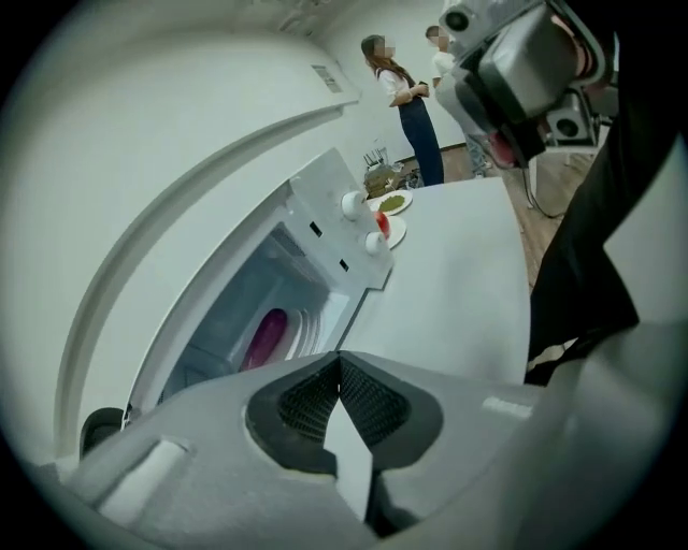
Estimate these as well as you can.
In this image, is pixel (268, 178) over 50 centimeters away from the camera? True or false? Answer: True
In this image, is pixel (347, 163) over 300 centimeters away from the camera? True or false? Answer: False
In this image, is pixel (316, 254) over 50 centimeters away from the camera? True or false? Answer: False
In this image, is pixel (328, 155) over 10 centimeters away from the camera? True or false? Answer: True
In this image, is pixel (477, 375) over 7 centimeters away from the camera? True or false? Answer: True
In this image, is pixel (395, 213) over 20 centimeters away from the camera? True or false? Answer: True
